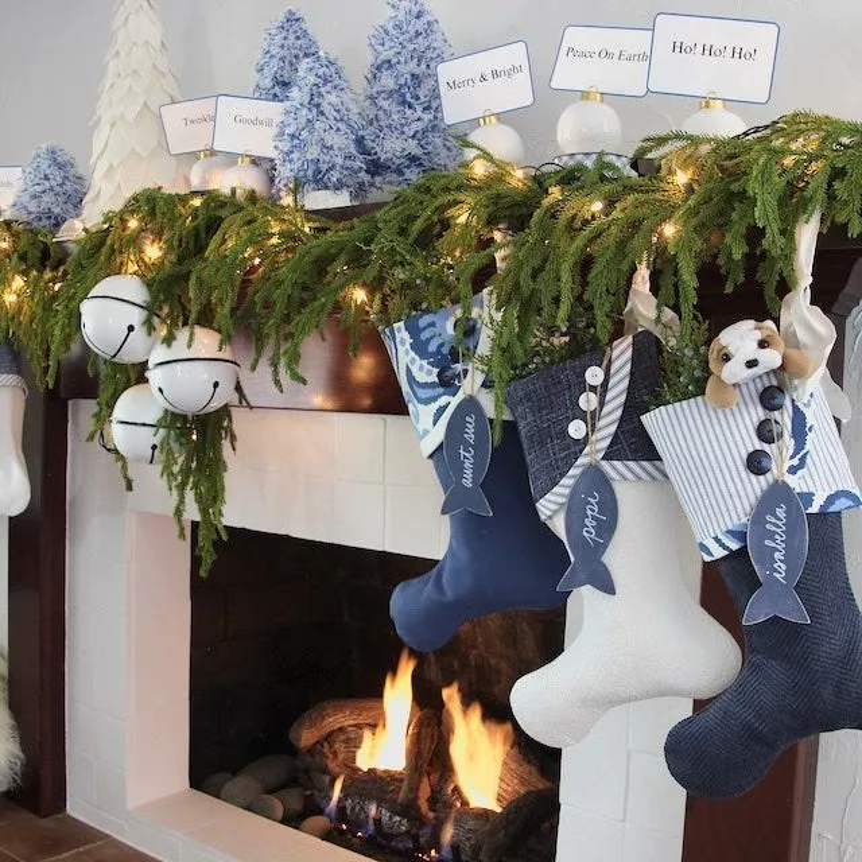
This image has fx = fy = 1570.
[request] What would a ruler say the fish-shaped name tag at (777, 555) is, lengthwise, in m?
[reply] roughly 0.14 metres
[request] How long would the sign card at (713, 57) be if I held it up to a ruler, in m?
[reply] roughly 0.15 metres
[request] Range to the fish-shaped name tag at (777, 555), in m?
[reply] roughly 1.61 metres
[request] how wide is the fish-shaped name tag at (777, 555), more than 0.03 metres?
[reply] yes
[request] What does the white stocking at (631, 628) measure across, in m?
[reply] roughly 0.26 metres
